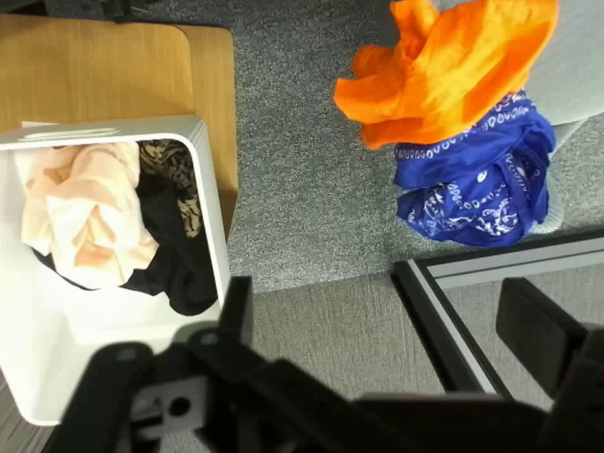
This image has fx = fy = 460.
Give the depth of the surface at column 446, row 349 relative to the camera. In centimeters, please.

It's 126.2 cm away.

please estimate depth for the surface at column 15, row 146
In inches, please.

I'd say 17.7 in.

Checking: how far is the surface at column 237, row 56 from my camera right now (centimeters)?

About 126.4 cm.

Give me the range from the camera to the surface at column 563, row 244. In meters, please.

Its depth is about 1.549 m.

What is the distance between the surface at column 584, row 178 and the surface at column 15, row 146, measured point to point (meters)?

Looks like 1.596 m.

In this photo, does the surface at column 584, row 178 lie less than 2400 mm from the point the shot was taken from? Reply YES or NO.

YES

